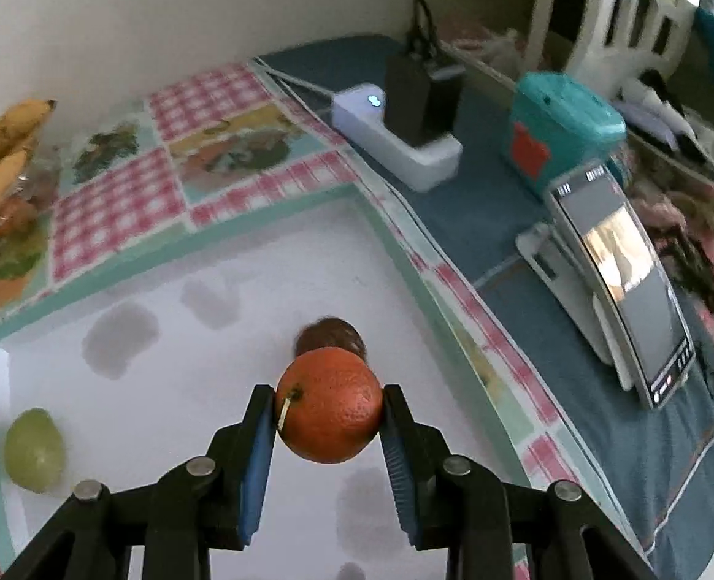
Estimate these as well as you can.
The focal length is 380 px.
**In terms of distance to the camera, which is greater: pixel (x=587, y=171) or pixel (x=80, y=122)?**
pixel (x=80, y=122)

**In terms of distance to the camera, which is greater: pixel (x=432, y=316) or pixel (x=380, y=536)?**
pixel (x=432, y=316)

**In terms of distance to the camera, which is greater: pixel (x=321, y=287) or pixel (x=318, y=168)?**
pixel (x=318, y=168)

**From this vantage point, how far off is pixel (x=403, y=307) in m? Leave out the unit.**
0.222

**Tell me how far it is between pixel (x=380, y=536) and pixel (x=403, y=307). Report lengths in m. Leave out the unit.**
0.129

**Please compute the straight-line distance between pixel (x=321, y=287) and pixel (x=318, y=168). Report lengths in m. Leave out the unit.**
0.104

**How far do you reckon pixel (x=587, y=171) is from pixel (x=432, y=316) in m? Leave out the unit.**
0.153

